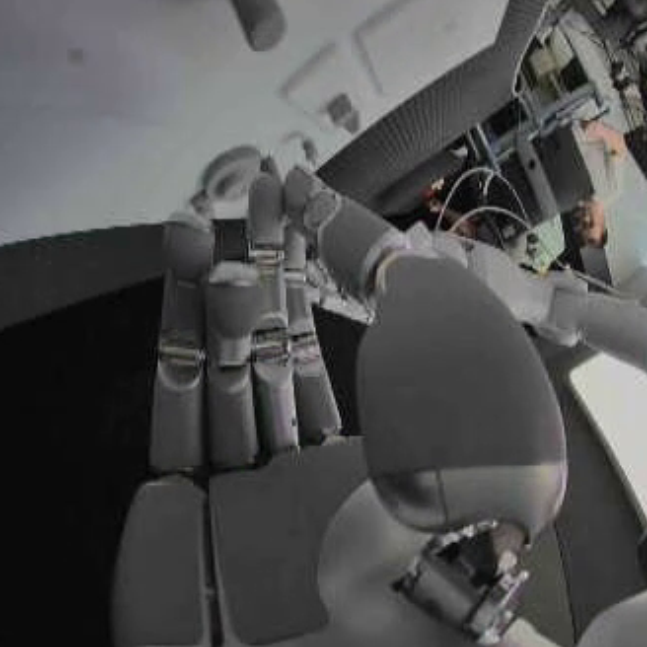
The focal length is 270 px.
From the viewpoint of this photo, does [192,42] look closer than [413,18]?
Yes

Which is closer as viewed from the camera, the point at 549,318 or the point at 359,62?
the point at 359,62

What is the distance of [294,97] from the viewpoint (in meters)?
0.182

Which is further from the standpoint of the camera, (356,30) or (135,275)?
(135,275)

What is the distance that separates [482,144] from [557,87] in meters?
0.748

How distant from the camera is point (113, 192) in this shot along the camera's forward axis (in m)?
0.151

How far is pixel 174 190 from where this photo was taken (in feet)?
0.668

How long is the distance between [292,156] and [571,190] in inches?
53.97

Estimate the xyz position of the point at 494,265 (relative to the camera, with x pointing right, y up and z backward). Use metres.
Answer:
(0.259, 0.066, -0.346)

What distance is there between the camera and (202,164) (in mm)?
195

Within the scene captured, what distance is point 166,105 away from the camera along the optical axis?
118 mm

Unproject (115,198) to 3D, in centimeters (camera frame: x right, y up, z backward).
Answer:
(-16.1, 7.1, -15.8)

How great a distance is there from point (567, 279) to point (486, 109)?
0.356 m

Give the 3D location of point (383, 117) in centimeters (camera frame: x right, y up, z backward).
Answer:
(7.7, 21.6, -29.8)

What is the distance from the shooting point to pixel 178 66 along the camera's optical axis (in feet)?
0.326

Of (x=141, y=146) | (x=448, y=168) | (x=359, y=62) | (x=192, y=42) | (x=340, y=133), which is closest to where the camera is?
(x=192, y=42)

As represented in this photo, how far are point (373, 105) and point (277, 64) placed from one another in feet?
0.500

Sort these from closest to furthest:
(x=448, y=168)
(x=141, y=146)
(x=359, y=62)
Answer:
(x=141, y=146), (x=359, y=62), (x=448, y=168)

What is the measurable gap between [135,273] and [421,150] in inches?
23.42

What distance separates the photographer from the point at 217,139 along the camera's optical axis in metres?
0.177

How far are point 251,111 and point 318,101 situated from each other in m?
0.066

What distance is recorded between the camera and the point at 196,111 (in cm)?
13.8

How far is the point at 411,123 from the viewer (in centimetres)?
36.1
